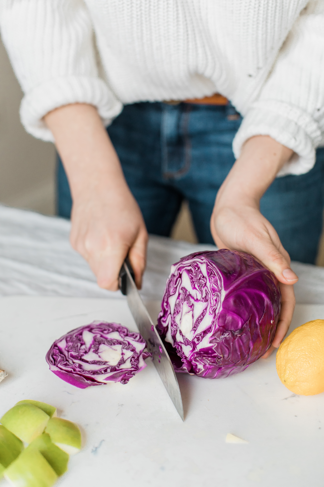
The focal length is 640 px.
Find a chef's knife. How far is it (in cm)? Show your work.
Position in the image: (149, 335)
Edge pixels: (122, 267), (183, 419)
Apparent span = sqrt((183 - 122)^2 + (419 - 267)^2) = 164 px
Physical span: about 19.1 cm
Depth = focal length * physical span / apparent span = 640 * 19.1 / 164 = 74.5 cm
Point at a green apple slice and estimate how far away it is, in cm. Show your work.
Position in the image: (41, 406)
Edge pixels: (19, 401), (56, 412)
Apparent span = sqrt((56 - 19)^2 + (412 - 401)^2) = 39 px
Physical span: about 4.0 cm
Depth = focal length * physical span / apparent span = 640 * 4.0 / 39 = 65.6 cm
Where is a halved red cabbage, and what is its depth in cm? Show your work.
Position in the image: (218, 313)
Edge pixels: (189, 372), (247, 253)
Apparent span = sqrt((247 - 189)^2 + (372 - 253)^2) = 132 px
Physical span: about 14.4 cm
Depth = focal length * physical span / apparent span = 640 * 14.4 / 132 = 69.8 cm
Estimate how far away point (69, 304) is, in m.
0.864
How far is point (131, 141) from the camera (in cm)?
106.7
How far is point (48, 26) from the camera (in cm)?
85.9
